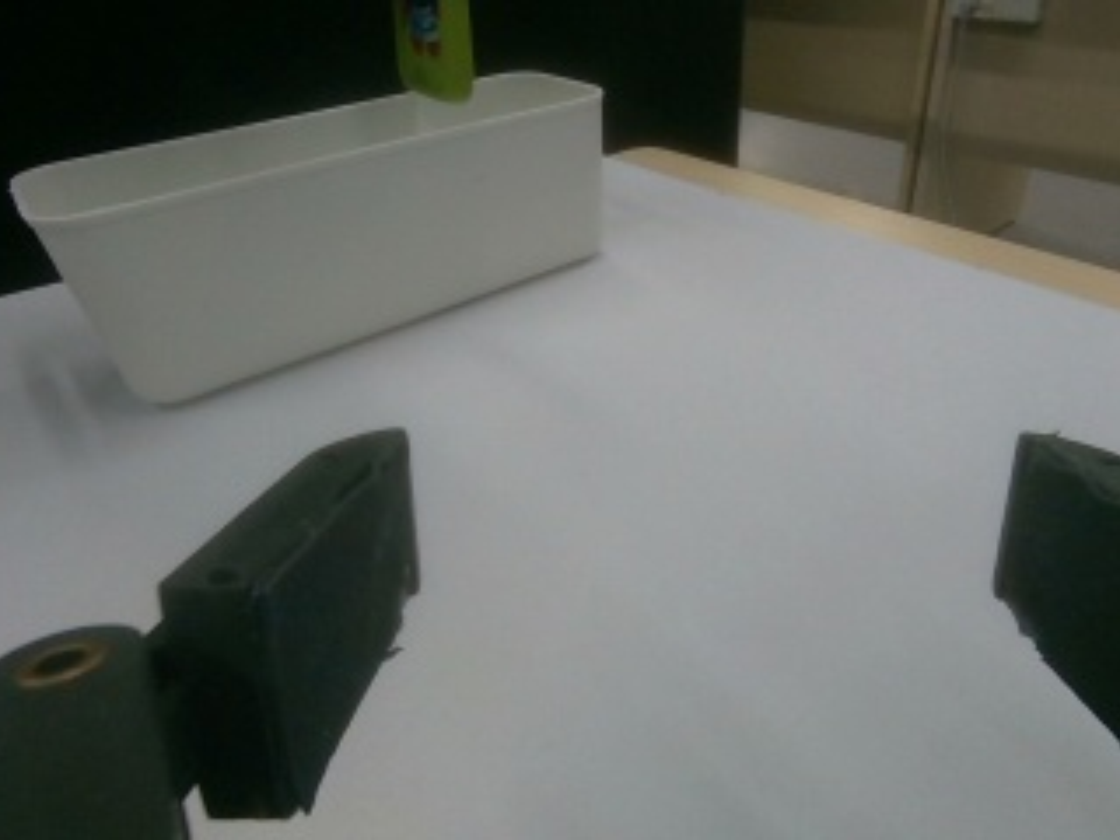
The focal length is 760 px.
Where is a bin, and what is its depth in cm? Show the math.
Location: (313, 211)
Edges: (74, 291), (599, 185)
Size in pixels = √((599 - 74)² + (291 - 185)²) = 536 px
Physical size ≈ 25.6 cm
Distance from the camera = focal length × physical size / size in pixels = 760 × 25.6 / 536 = 36.3 cm
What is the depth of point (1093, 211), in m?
2.265
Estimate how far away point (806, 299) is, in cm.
41.2
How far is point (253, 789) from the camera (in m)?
0.066
